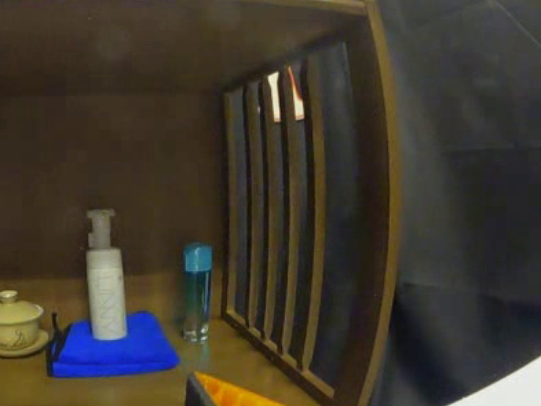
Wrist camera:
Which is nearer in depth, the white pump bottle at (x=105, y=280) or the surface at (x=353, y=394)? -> the surface at (x=353, y=394)
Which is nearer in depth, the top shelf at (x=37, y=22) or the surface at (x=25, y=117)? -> the top shelf at (x=37, y=22)
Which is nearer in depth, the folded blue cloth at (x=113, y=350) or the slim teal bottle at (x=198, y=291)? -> the folded blue cloth
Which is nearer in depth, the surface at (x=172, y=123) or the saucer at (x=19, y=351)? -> the saucer at (x=19, y=351)
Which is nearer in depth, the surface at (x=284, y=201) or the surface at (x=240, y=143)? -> the surface at (x=284, y=201)
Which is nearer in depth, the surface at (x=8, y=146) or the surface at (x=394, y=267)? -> the surface at (x=394, y=267)
